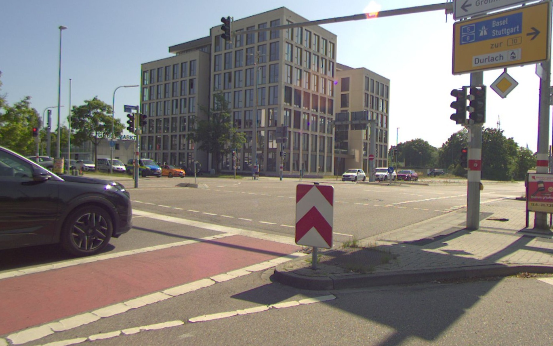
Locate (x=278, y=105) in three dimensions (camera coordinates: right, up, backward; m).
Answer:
(0.26, 10.61, -64.53)

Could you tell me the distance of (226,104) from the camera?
191 feet

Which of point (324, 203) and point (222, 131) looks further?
point (222, 131)

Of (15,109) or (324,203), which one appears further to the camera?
(15,109)

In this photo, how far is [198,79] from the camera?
7755cm

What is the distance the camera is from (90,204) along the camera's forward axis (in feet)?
19.6

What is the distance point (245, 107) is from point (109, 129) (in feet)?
99.3

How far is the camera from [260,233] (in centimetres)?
786

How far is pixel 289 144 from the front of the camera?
2625 inches

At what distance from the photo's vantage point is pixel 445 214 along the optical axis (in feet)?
36.4

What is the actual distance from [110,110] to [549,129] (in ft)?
136

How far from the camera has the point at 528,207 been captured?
9578 millimetres

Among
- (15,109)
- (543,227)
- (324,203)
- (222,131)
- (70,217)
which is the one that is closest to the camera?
(324,203)

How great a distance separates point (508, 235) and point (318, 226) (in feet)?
17.6

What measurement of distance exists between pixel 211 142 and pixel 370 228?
156ft

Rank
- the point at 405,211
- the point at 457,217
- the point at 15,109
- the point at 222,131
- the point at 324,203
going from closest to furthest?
the point at 324,203, the point at 457,217, the point at 405,211, the point at 15,109, the point at 222,131

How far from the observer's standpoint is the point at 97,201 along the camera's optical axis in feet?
20.4

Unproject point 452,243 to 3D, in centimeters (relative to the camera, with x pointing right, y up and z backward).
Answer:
(303, -117, -687)

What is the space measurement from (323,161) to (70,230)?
7058 centimetres

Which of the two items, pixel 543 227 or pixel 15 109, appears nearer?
pixel 543 227

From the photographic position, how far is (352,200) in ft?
47.0

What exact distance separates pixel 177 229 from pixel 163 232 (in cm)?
30

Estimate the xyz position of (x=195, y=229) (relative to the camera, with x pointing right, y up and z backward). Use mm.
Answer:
(-1614, -1088, -7996)
